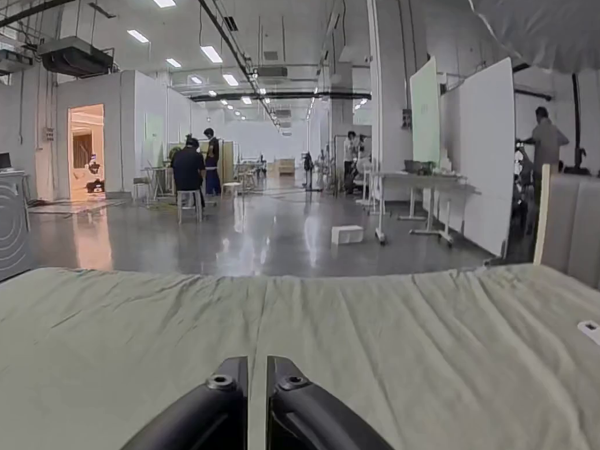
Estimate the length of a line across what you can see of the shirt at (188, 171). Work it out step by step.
Real size ≈ 58.7 cm
Endpoints: (188, 147), (188, 190)
Size in pixels = 190 - 147 = 43 px
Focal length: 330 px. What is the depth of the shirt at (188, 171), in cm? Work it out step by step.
Depth = focal length × real size / size in pixels = 330 × 58.7 / 43 = 450.5 cm
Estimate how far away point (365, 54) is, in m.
6.60
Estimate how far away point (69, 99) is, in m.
6.63
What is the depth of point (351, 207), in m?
5.57
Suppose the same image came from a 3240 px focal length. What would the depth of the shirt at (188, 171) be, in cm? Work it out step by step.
Depth = focal length × real size / size in pixels = 3240 × 58.7 / 43 = 4423.0 cm
